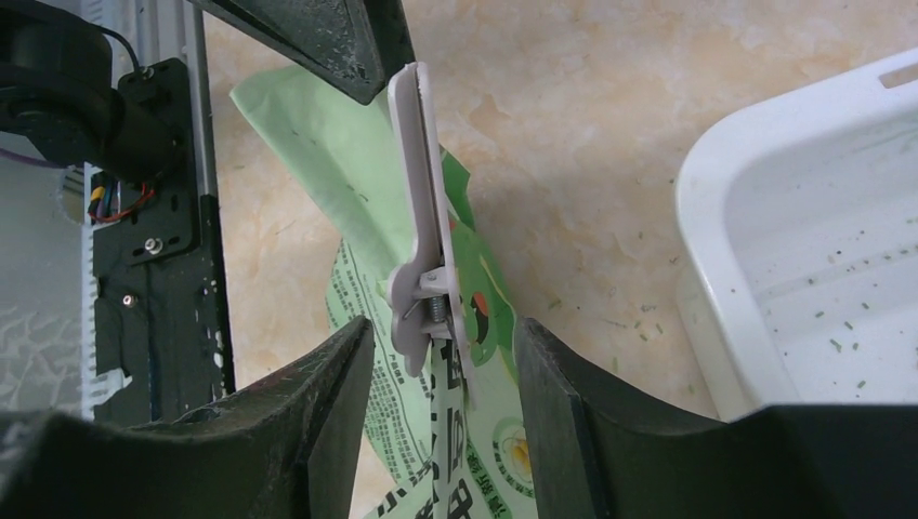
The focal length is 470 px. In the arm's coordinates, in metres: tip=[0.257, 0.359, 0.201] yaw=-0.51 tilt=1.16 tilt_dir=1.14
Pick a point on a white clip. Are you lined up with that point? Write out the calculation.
White clip: at (422, 291)
Where the gripper would land if lowered vertically: (446, 327)
Gap right in the image ~ -0.005 m
Gap up in the image ~ 0.009 m
Image right, in the arm's axes = (cos(yaw), sin(yaw)) = (cos(-0.51), sin(-0.51)) = (0.873, -0.488)
Image up, in the arm's axes = (-sin(yaw), cos(yaw)) = (0.488, 0.873)
Move = gap right * image right + gap up * image up = -0.005 * (0.873, -0.488) + 0.009 * (0.488, 0.873) = (0.000, 0.010) m
New position = tip + move = (0.257, 0.359) + (0.000, 0.010) = (0.257, 0.369) m
Distance to move = sqrt(0.000**2 + 0.010**2) = 0.010 m
Lined up (within 0.02 m)? 0.010 < 0.02, so yes
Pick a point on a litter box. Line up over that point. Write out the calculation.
Litter box: at (798, 186)
Where the gripper would land if lowered vertically: (446, 327)
Gap right in the image ~ 0.156 m
Gap up in the image ~ 0.077 m
Image right, in the arm's axes = (cos(yaw), sin(yaw)) = (cos(-0.51), sin(-0.51)) = (0.873, -0.488)
Image up, in the arm's axes = (-sin(yaw), cos(yaw)) = (0.488, 0.873)
Move = gap right * image right + gap up * image up = 0.156 * (0.873, -0.488) + 0.077 * (0.488, 0.873) = (0.174, -0.009) m
New position = tip + move = (0.257, 0.359) + (0.174, -0.009) = (0.431, 0.350) m
Distance to move = sqrt(0.174**2 + (-0.009)**2) = 0.174 m
Already lined up (within 0.02 m)? 0.174 >= 0.02, so no
